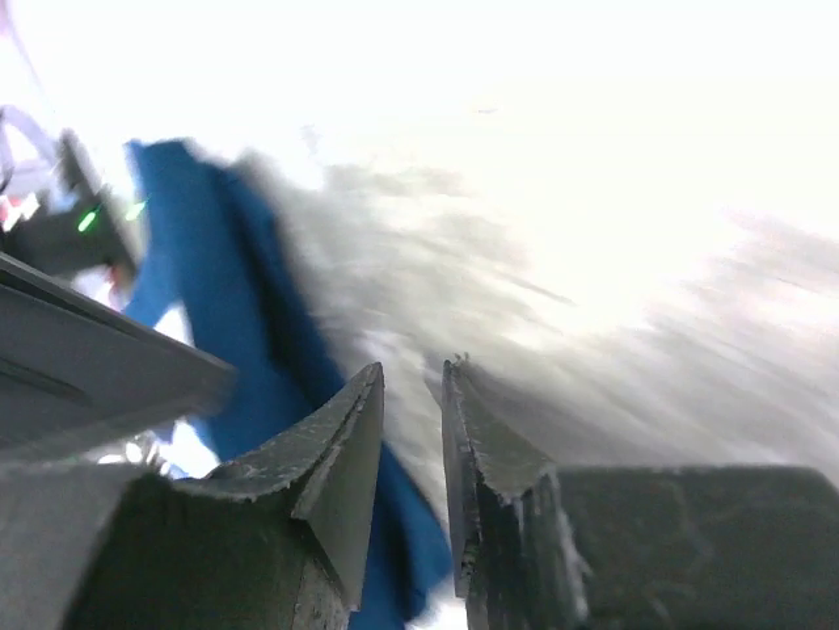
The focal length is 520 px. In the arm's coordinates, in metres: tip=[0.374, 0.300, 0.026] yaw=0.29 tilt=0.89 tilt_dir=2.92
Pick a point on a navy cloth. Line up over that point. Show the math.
Navy cloth: pixel (214, 261)
Going straight down, the gripper lands at: (435, 364)
Offset right in the picture ~ -0.091 m
Offset up in the picture ~ 0.013 m
Picture right, in the arm's axes = (cos(yaw), sin(yaw)) = (cos(0.29), sin(0.29)) = (0.958, 0.286)
Picture up, in the arm's axes = (-sin(yaw), cos(yaw)) = (-0.286, 0.958)
Move = offset right * picture right + offset up * picture up = -0.091 * (0.958, 0.286) + 0.013 * (-0.286, 0.958) = (-0.091, -0.014) m
Goal = tip + move = (0.374, 0.300) + (-0.091, -0.014) = (0.283, 0.286) m
Distance to move = sqrt((-0.091)**2 + (-0.014)**2) = 0.092 m
Lined up to begin with (within 0.02 m)? 0.092 >= 0.02, so no
